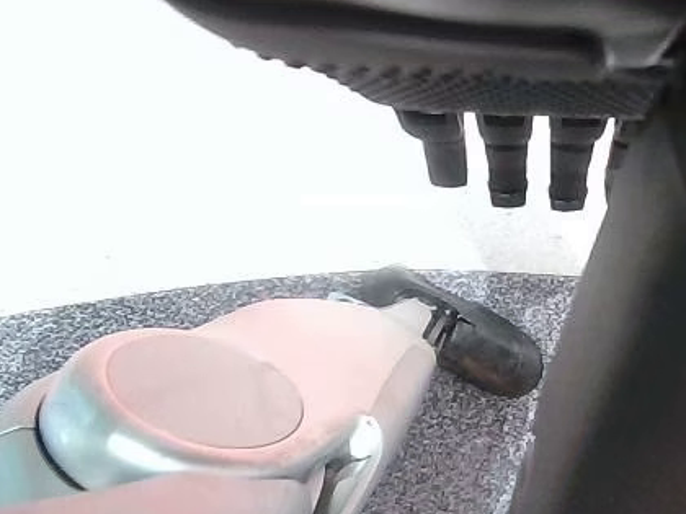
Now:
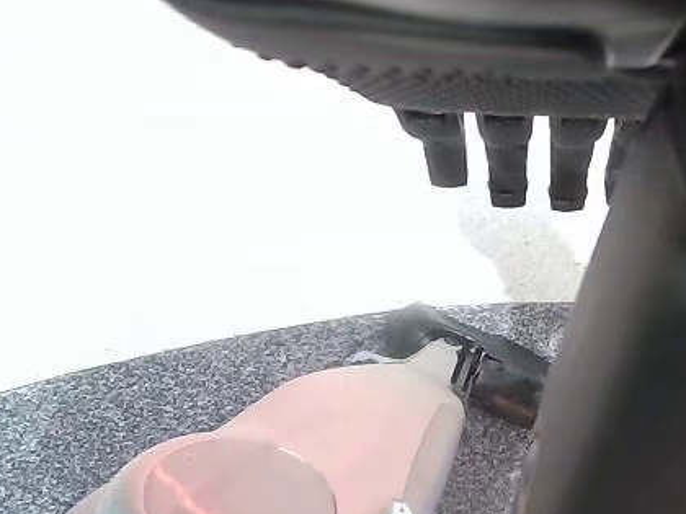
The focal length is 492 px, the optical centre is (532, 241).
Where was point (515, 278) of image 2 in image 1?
[495, 247]
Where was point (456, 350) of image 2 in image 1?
[430, 309]
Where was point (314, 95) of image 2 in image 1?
hidden
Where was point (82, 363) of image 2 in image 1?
[48, 300]
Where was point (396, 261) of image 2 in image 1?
[376, 221]
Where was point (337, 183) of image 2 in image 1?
[321, 138]
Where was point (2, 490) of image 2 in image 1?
out of view
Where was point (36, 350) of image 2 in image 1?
[2, 284]
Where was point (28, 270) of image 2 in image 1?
out of view
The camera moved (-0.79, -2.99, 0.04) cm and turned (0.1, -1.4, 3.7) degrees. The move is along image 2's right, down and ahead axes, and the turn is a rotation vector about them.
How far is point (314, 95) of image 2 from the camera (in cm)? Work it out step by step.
Match in image 1: hidden, so can't triangulate
Depth by eye: about 51.0 cm
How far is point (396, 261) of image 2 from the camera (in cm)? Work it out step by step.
Match in image 1: (376, 221)
Lens distortion: small
With the camera's turn undone = (376, 221) rotated by (-0.1, 1.4, -3.7) degrees = (388, 232)
Shift in y = 232 - 261 = -29 px
Pixels from centre = 232 - 241 = -9 px
Depth = (focal length * move down - pixels from centre * move ahead) / shift = (492 * (-2.99) - (-9) * 0.04) / (-29) = (-1471.08 - (-0.36)) / (-29) = -1470.72 / (-29) = 50.7 cm
